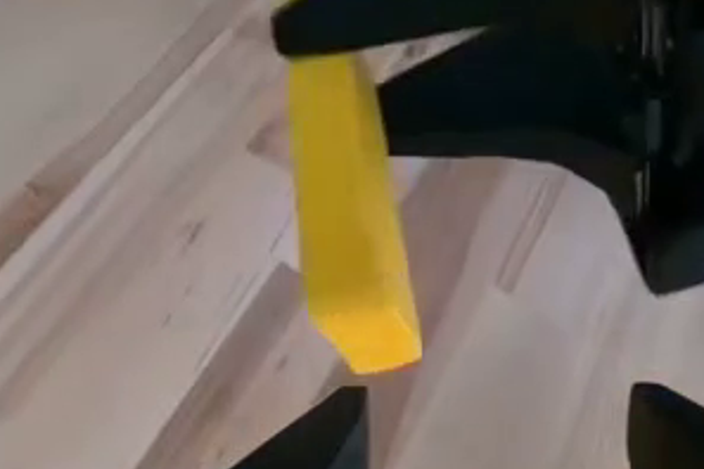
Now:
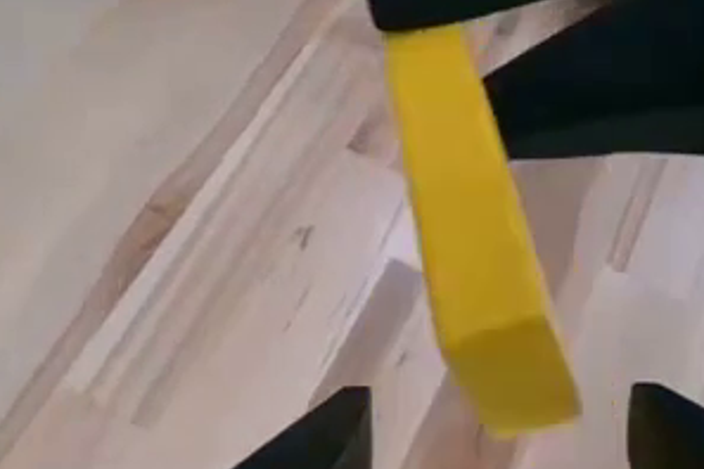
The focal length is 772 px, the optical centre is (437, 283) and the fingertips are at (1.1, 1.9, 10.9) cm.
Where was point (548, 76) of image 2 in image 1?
[434, 89]
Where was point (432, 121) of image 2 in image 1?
[322, 129]
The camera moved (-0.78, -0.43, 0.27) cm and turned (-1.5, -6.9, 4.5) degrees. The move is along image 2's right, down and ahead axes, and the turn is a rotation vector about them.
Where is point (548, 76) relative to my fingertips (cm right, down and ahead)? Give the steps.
Match in image 1: (434, 89)
Lens distortion: small
With the camera's turn undone = (434, 89) rotated by (1.5, 6.9, -4.5) degrees = (511, 63)
Shift in x = 511 - 548 = -37 px
Pixels from centre = 511 - 437 = 74 px
Depth = (focal length * move right - pixels from centre * move ahead) / shift = (772 * (-0.78) - 74 * 0.27) / (-37) = (-602.16 - 19.98) / (-37) = -622.14 / (-37) = 16.8 cm
Right of the camera = (x - centre x) * depth / focal length = (548 - 437) * 16.8 / 772 = 2.4 cm
Down from the camera = (y - centre y) * depth / focal length = (76 - 283) * 16.8 / 772 = -4.5 cm
From the fingertips = (right, down, depth) - fingertips = (2.4, -4.5, 16.8) - (1.1, 1.9, 10.9) = (1.3, -6.4, 5.9) cm
Between the fingers? no
